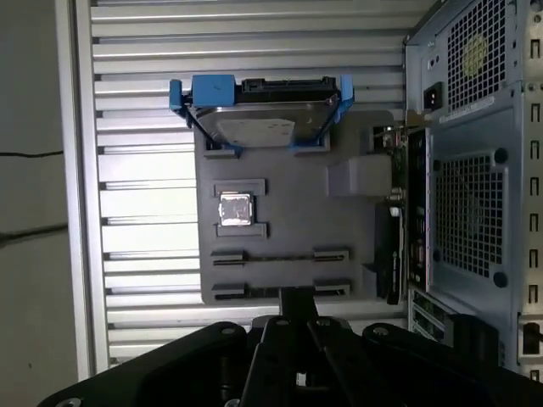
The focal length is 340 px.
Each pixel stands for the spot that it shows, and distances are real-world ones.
distance from the point at [243, 39] to the point at [366, 176] is roughly twenty-three centimetres
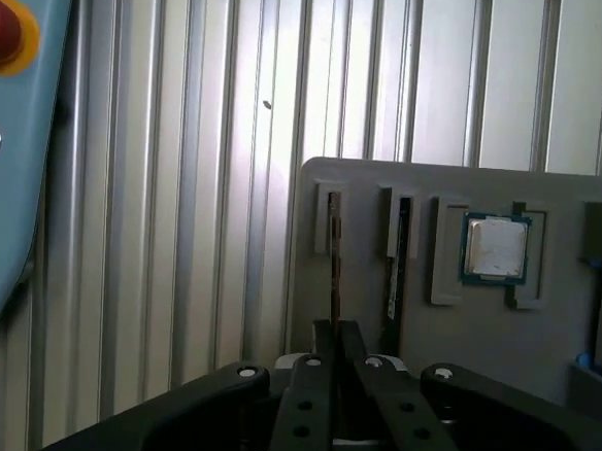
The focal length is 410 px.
distance from the point at [223, 211] to the point at [59, 220] is roughly nine centimetres
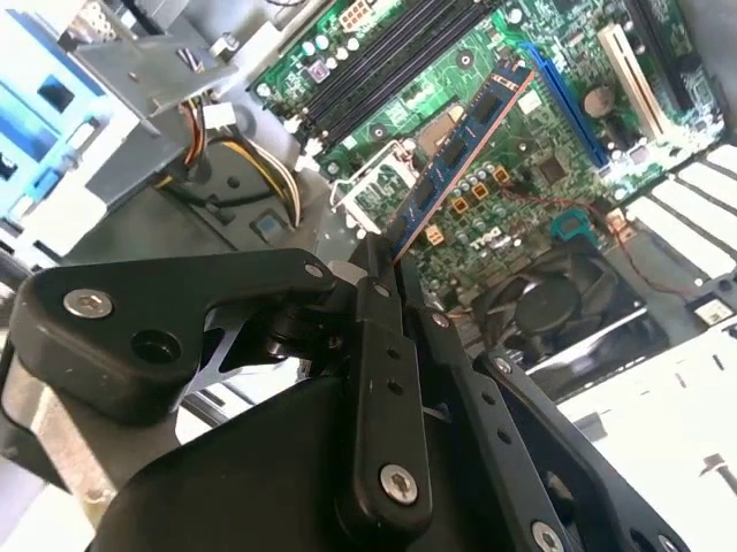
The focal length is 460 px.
distance from the point at [727, 200] to the point at [387, 138] is roughly twenty-three centimetres
